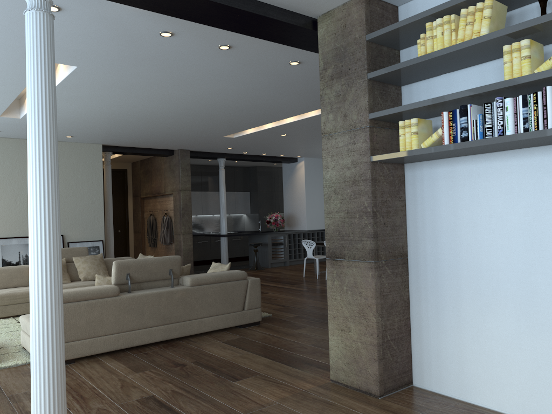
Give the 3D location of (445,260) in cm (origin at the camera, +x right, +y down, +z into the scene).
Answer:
(124, 39, 351)

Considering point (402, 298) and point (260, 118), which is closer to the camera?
point (402, 298)

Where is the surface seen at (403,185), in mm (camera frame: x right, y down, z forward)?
(1003, -168, 3761)

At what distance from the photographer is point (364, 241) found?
3582 mm

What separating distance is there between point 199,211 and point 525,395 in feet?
39.5

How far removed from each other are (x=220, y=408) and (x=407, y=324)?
5.09 ft

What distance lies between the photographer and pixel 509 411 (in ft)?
10.3

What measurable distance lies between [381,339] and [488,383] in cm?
76

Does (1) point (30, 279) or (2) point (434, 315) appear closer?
(1) point (30, 279)

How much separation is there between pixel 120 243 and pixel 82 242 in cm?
358

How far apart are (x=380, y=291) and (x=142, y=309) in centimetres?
271

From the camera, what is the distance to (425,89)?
3.62 m

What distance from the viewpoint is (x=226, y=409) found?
11.1 ft

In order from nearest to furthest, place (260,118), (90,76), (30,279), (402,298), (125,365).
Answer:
1. (30,279)
2. (402,298)
3. (125,365)
4. (90,76)
5. (260,118)

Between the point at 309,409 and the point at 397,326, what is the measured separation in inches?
35.8

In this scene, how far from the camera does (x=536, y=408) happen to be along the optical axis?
3.02m

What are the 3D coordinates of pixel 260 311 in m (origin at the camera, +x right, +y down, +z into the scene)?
(-0.19, 1.31, 6.02)

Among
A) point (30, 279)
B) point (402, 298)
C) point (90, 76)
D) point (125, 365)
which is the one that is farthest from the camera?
point (90, 76)

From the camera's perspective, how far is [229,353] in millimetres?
4809

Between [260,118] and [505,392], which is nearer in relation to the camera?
[505,392]

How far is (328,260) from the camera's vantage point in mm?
3892

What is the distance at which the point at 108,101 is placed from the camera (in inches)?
256

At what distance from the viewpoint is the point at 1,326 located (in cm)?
638
